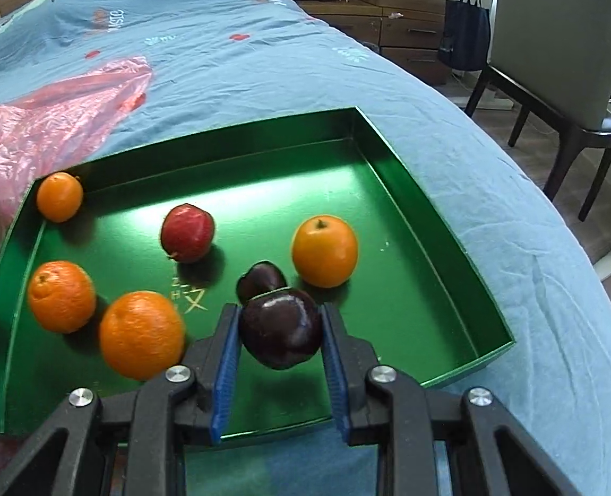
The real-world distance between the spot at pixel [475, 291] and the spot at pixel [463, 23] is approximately 1.475 metres.
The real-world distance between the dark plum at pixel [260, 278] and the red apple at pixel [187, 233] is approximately 0.054 metres.
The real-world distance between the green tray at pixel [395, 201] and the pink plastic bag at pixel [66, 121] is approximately 0.397 metres.
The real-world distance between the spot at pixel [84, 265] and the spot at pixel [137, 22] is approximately 0.943 metres.
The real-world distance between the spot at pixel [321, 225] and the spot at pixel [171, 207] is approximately 0.126 metres.
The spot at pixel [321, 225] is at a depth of 0.167 metres.
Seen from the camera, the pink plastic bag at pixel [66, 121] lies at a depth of 0.311 metres.
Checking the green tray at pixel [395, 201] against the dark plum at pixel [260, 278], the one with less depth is the dark plum.
